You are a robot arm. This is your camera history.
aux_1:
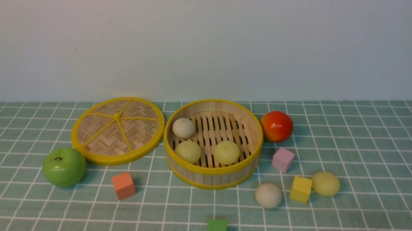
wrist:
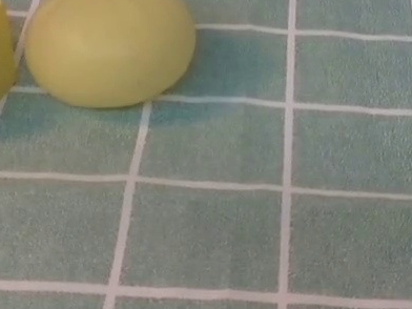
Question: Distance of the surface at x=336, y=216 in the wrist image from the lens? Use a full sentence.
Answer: The camera sees the surface at x=336, y=216 in the wrist image at a depth of 0.294 m.

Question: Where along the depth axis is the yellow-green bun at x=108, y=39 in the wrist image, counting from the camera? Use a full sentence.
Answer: From the lens, the yellow-green bun at x=108, y=39 in the wrist image is about 0.304 m away.

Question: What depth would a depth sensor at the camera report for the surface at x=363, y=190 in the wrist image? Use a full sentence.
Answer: The surface at x=363, y=190 in the wrist image has a depth from the camera of 0.302 m.

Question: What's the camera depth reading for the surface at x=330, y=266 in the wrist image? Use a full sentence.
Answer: The distance between the camera and the surface at x=330, y=266 in the wrist image comes out to 0.281 m.

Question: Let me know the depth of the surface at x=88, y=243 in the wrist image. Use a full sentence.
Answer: The camera sees the surface at x=88, y=243 in the wrist image at a depth of 0.288 m.

